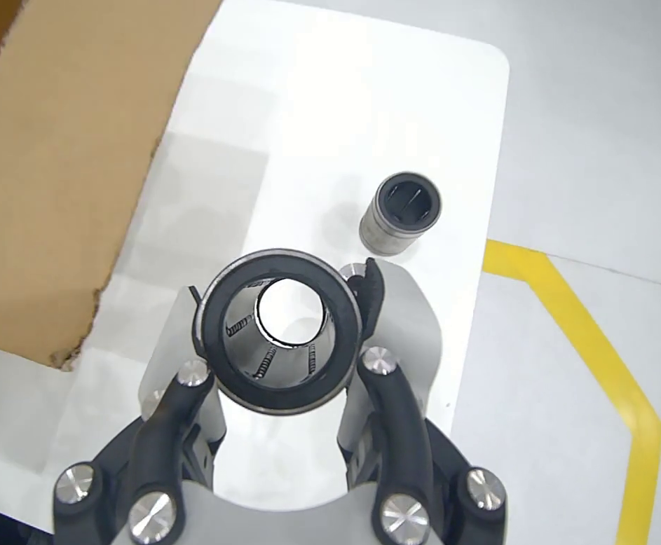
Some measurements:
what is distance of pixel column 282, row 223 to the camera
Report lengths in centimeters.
32.9 centimetres.
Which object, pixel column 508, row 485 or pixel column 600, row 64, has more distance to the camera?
Pixel column 600, row 64.
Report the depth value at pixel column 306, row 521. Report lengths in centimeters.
5.7 centimetres.
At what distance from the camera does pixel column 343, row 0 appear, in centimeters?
116.5 centimetres.
